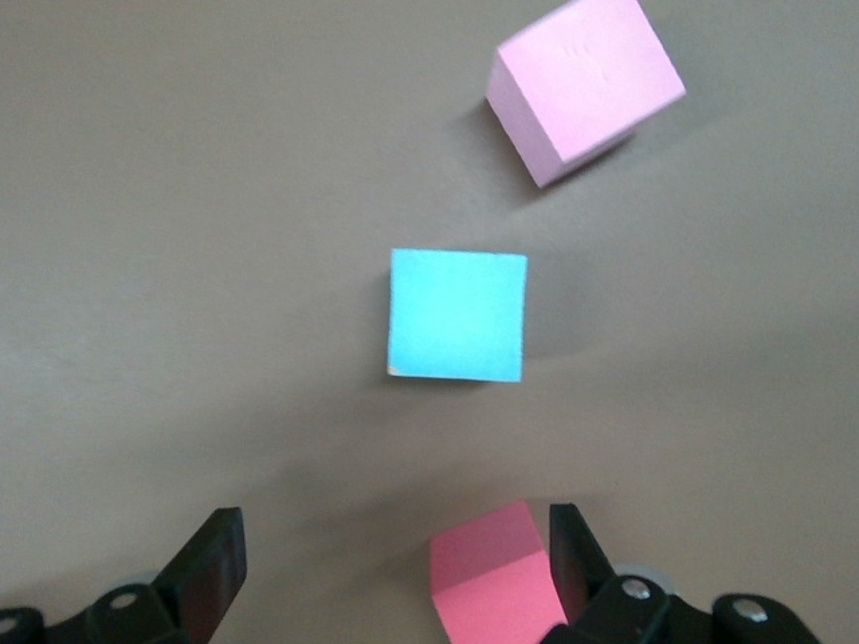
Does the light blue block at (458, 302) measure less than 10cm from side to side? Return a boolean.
true
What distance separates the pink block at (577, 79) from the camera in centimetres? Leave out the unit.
22.6
